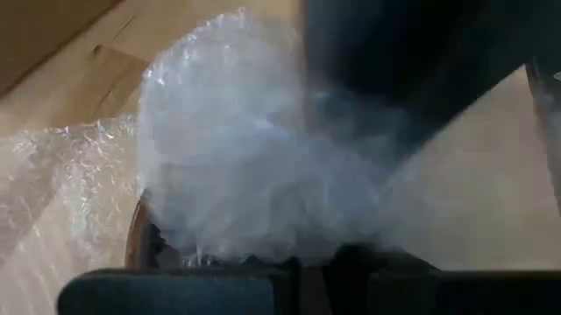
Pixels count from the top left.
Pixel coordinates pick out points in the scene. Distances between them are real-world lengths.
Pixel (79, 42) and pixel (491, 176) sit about 37.5 cm from each other.
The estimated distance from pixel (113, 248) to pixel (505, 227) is 29.8 cm.
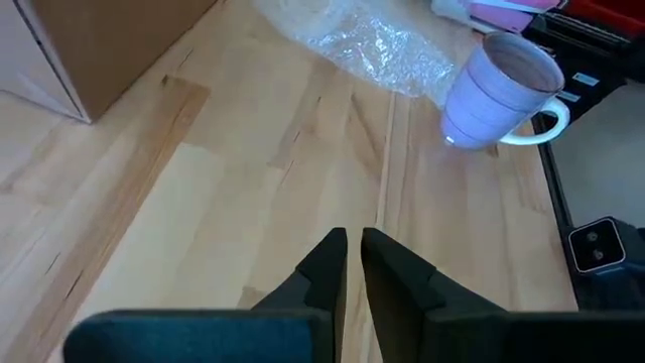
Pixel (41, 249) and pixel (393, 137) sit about 31.3 cm from each other.
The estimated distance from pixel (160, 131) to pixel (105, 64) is 6.5 cm.
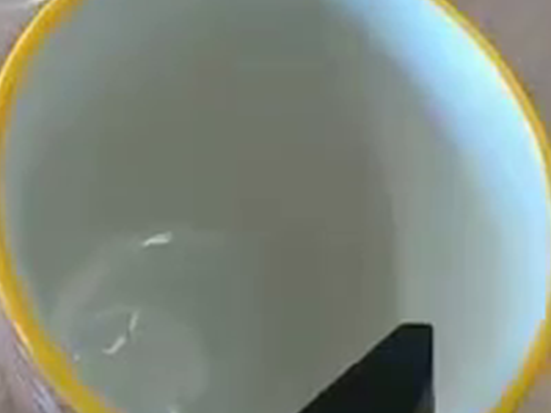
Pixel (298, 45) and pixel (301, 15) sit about 0.6 cm from each other.
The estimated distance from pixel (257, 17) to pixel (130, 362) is 8.3 cm.
